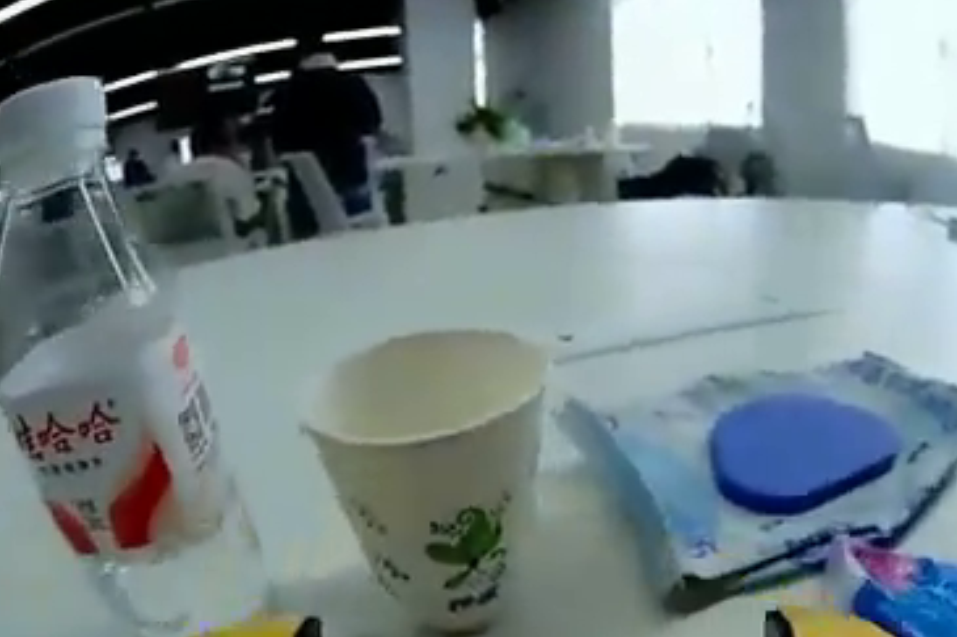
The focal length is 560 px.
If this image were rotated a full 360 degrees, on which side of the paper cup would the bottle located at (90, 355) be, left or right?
left
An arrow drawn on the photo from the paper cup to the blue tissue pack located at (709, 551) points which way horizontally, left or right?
right
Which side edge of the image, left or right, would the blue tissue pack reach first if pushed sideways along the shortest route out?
right
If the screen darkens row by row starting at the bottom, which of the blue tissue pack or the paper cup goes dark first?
the blue tissue pack
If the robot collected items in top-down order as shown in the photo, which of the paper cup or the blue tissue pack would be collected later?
the blue tissue pack
